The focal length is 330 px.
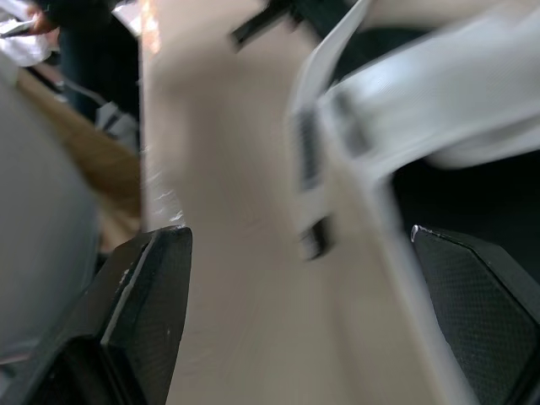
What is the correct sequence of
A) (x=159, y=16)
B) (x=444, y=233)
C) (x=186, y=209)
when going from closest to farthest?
(x=444, y=233), (x=186, y=209), (x=159, y=16)

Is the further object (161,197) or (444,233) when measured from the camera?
(161,197)

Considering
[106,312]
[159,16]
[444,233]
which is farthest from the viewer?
[159,16]

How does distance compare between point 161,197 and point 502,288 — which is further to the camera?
point 161,197

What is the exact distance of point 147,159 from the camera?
28.5cm

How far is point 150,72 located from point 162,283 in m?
0.364

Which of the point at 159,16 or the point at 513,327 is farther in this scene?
the point at 159,16

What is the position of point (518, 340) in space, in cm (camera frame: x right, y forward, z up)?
(4.5, 6.0, -2.5)

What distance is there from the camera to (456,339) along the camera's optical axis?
0.080 metres

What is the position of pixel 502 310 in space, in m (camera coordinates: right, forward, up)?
(0.045, 0.063, -0.021)

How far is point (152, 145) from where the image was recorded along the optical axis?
0.293 m

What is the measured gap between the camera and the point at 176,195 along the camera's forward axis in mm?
244

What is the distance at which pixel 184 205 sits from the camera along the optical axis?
0.234 meters

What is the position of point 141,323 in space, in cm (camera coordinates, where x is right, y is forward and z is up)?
(-2.4, 6.0, -2.2)

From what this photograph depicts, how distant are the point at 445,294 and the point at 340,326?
0.204 ft

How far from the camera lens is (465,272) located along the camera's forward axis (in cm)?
7.5

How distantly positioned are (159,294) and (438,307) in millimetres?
72

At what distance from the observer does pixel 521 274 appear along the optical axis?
2.55 inches

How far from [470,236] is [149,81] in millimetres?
367

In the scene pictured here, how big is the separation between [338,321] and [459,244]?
0.076m

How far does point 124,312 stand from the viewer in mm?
57

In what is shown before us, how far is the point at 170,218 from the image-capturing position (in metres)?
0.233
